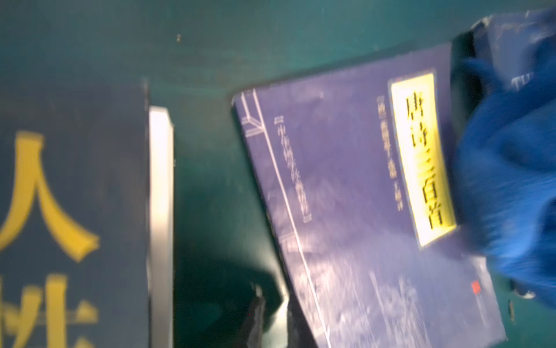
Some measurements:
Input: Determine if the end effector, advanced 20 mm along its pointing direction, would still be short of the book at 348,134.
Output: yes
Input: In a straight line, how far is the blue cloth at 504,158 from the fingertips?
Output: That's about 149 mm.
Input: need to line the fingers up with the book at 348,134, which way, left or right?
Output: Right, that's it.
Input: In the wrist image, what vertical offset does the book at 348,134 have from the end effector's pointing axis?
Output: Estimate: 60 mm up.
